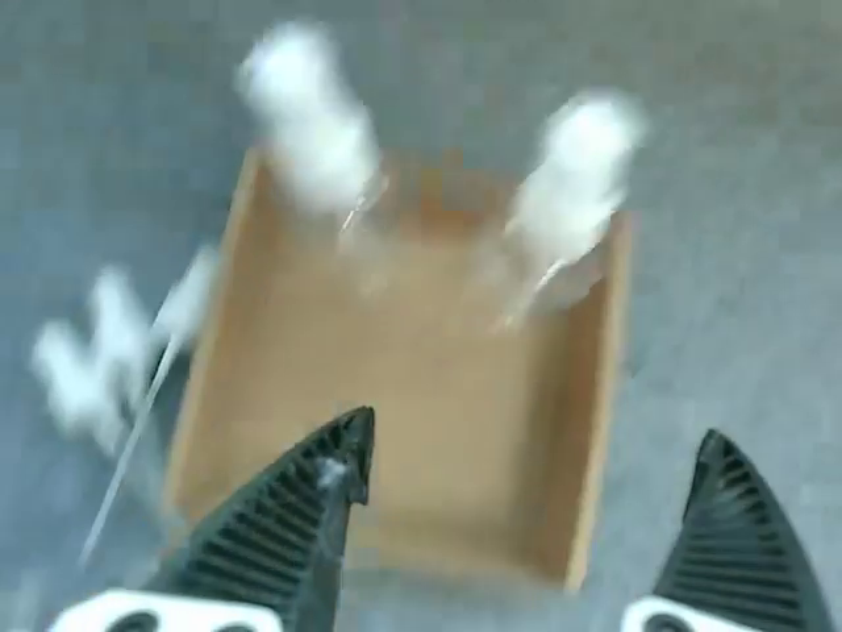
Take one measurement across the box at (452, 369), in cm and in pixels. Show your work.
True size ~ 15.1 cm
Edge pixels: (207, 323), (610, 399)
Size in pixels = sqrt((610 - 207)**2 + (399 - 323)**2) = 410 px
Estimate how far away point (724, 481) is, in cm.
9.5
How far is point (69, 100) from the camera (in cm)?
27.2
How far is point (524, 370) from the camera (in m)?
0.260
